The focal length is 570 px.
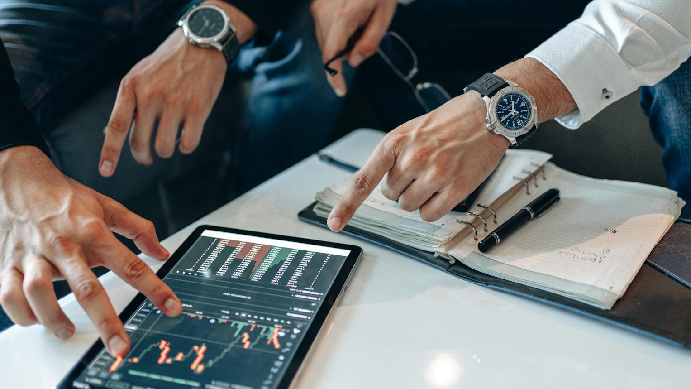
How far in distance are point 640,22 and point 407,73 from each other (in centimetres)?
52

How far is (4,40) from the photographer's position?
1.06m

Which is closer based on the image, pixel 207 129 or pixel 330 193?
pixel 330 193

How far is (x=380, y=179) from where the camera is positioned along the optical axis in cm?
68

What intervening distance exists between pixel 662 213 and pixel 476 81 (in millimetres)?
284

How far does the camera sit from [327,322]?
623 millimetres

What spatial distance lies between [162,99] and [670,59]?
74cm

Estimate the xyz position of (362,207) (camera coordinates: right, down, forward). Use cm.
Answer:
(2, 2, 77)

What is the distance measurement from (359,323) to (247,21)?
2.10 ft

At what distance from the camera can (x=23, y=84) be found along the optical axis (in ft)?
3.41

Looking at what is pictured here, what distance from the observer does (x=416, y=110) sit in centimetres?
123

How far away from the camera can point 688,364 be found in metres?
0.53

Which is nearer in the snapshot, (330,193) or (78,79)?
(330,193)

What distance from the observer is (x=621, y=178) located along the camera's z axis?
101 cm

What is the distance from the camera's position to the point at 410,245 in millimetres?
720

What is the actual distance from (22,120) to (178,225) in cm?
58

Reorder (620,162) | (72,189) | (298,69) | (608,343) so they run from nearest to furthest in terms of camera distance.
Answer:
1. (608,343)
2. (72,189)
3. (620,162)
4. (298,69)

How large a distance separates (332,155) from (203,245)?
34 cm

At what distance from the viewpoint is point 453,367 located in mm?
559

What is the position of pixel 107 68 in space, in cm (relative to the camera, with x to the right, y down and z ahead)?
(-48, -26, 115)

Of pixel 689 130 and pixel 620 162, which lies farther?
pixel 620 162

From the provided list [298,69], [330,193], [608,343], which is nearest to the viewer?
[608,343]

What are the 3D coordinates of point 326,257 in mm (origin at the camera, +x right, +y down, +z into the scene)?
(-24, 79, 713)
